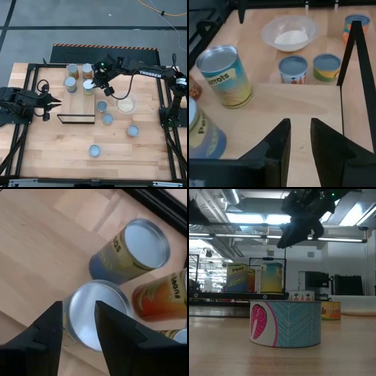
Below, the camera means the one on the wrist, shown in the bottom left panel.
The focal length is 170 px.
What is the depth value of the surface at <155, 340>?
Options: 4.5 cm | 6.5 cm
6.5 cm
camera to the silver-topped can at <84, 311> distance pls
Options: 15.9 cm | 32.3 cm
15.9 cm
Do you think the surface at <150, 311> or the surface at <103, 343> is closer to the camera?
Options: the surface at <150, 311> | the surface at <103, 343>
the surface at <103, 343>
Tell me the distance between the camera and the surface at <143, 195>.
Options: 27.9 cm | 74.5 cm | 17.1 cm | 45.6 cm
45.6 cm
